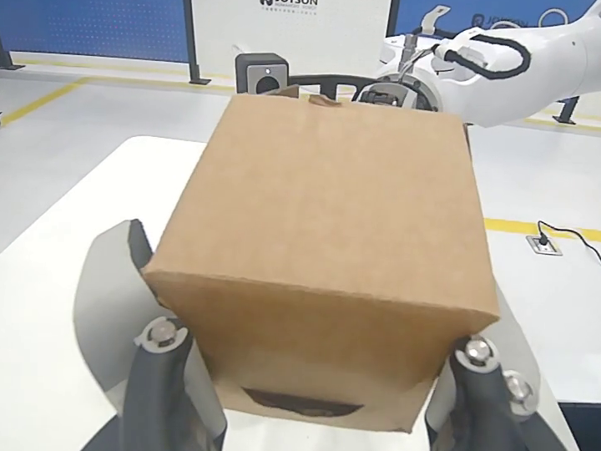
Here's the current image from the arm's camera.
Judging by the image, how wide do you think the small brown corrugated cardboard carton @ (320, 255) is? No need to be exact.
Around 0.08 m
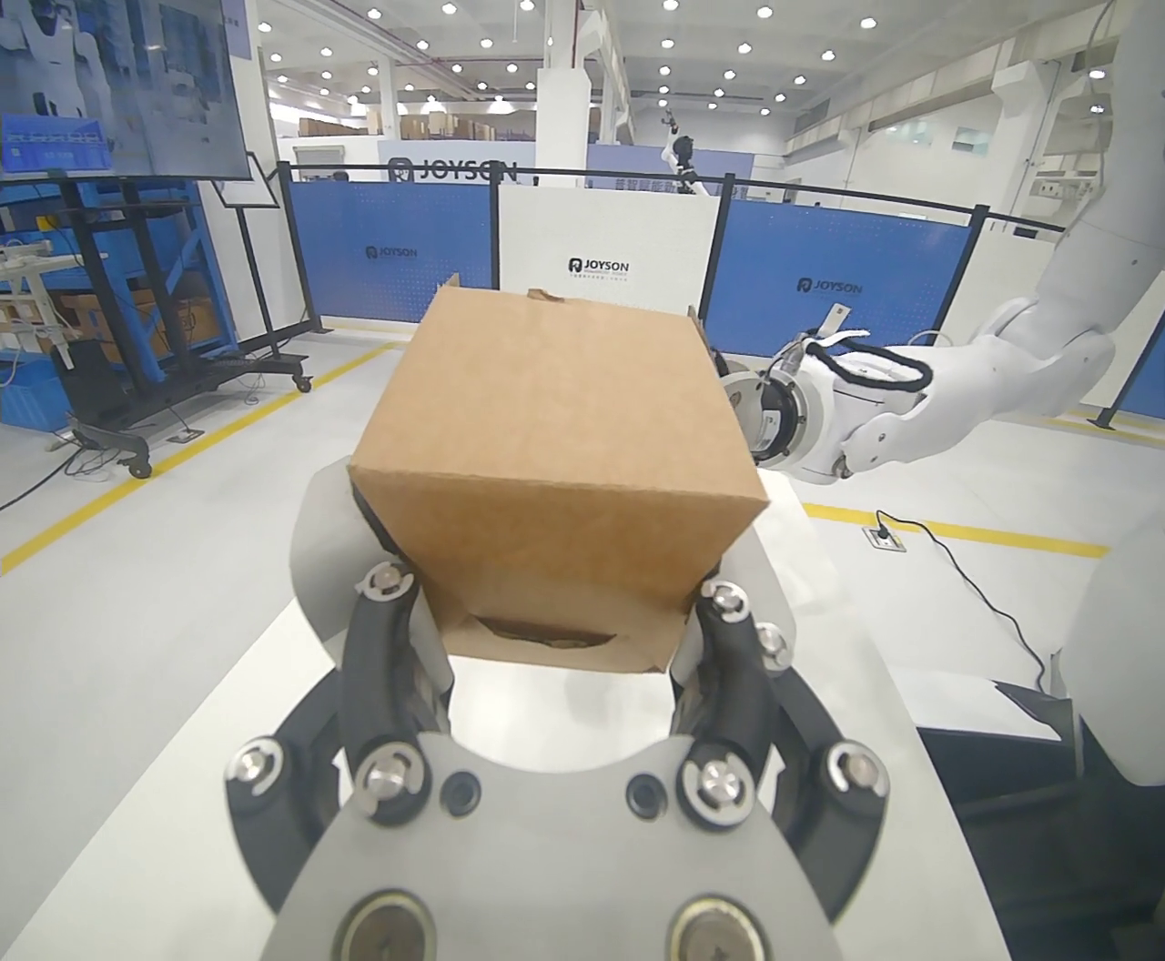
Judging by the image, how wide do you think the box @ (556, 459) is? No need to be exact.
Around 0.08 m
